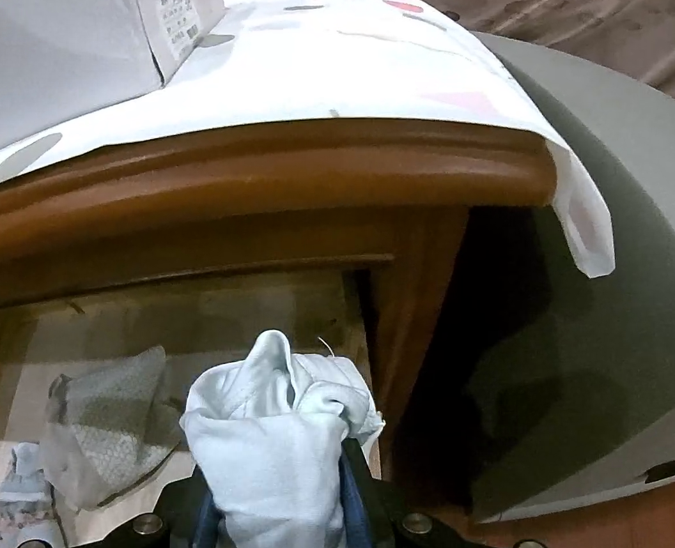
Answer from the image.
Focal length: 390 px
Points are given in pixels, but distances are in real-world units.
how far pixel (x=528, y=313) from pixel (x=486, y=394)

11.5 cm

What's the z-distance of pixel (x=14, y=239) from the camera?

10.0 cm

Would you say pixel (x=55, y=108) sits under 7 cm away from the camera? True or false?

false

